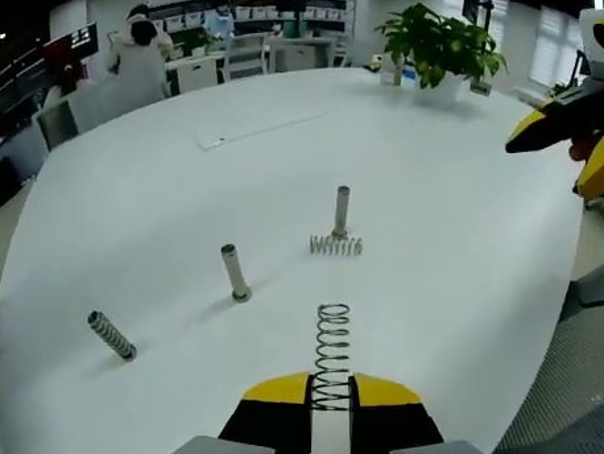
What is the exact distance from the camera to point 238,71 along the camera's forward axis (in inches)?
102.71

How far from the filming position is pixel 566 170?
0.484 meters

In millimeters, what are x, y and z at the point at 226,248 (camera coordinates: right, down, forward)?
(-57, 16, 203)

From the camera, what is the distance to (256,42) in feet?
8.282

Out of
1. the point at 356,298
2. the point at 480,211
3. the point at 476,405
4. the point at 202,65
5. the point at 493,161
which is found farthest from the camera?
the point at 202,65

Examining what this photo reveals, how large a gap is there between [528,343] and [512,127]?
0.843 m

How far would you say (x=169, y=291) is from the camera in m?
0.243

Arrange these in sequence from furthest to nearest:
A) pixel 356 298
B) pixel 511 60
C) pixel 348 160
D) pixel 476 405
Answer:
pixel 511 60, pixel 348 160, pixel 356 298, pixel 476 405

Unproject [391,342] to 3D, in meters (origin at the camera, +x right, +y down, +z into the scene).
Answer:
(0.069, 0.091, 0.199)

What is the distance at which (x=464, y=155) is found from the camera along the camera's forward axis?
0.468 metres

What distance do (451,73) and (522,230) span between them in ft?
1.974

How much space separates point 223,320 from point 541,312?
31.5cm

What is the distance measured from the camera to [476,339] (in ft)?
0.625

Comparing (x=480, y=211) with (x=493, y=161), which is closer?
(x=480, y=211)

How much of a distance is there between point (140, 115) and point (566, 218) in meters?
1.139

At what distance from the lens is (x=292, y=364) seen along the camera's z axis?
0.190m

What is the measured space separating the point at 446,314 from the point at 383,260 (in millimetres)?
83

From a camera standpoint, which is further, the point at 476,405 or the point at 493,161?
the point at 493,161

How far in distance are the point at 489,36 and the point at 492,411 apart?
86.4cm

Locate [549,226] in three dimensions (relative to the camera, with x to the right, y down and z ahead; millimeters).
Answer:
(378, -9, 305)

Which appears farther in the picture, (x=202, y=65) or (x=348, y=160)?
(x=202, y=65)

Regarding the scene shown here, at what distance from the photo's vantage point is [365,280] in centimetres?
24.8

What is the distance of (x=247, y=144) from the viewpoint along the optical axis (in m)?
0.486
